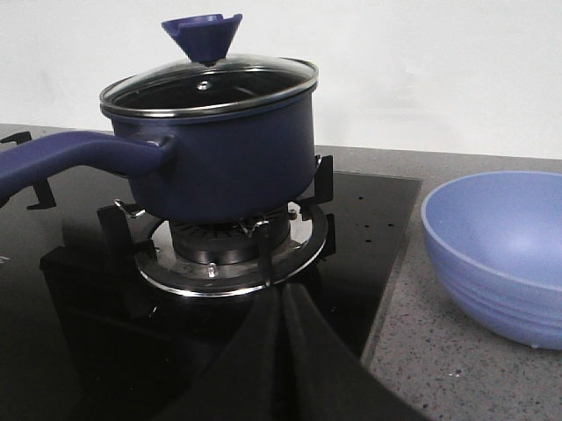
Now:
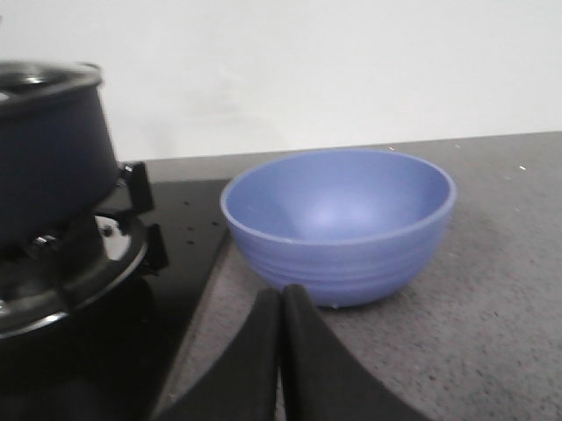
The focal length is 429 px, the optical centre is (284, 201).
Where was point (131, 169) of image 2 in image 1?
[319, 161]
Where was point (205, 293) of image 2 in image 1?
[384, 295]
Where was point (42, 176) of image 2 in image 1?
[266, 168]
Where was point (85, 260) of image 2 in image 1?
[277, 241]
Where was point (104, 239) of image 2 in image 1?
[290, 221]
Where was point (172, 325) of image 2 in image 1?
[357, 321]
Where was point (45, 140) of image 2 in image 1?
[273, 138]
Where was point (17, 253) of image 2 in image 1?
[230, 228]
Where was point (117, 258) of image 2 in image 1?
[302, 243]
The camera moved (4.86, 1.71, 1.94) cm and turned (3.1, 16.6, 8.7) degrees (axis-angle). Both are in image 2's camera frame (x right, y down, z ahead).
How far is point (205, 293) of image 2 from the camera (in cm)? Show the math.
In image 1: (384, 295)
Lens distortion: small
Corrected for the turn = (384, 295) rotated by (-3.1, -16.6, -8.7) degrees = (273, 310)
Parallax in x = 273 − 205 = 68 px
Pixels from centre = 273 − 284 = -11 px
Depth = (focal length × move right − pixels from centre × move ahead) ÷ parallax = (429 × 4.86 − (-11) × 1.94) ÷ 68 = (2084.94 − (-21.34)) ÷ 68 = 2106.28 ÷ 68 = 31.0 cm
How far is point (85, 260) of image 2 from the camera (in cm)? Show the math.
In image 1: (277, 241)
Lens distortion: small
Corrected for the turn = (277, 241) rotated by (-3.1, -16.6, -8.7) degrees = (157, 277)
Parallax in x = 157 − 85 = 72 px
Pixels from centre = 157 − 284 = -127 px
Depth = (focal length × move right − pixels from centre × move ahead) ÷ parallax = (429 × 4.86 − (-127) × 1.94) ÷ 72 = (2084.94 − (-246.38)) ÷ 72 = 2331.32 ÷ 72 = 32.4 cm
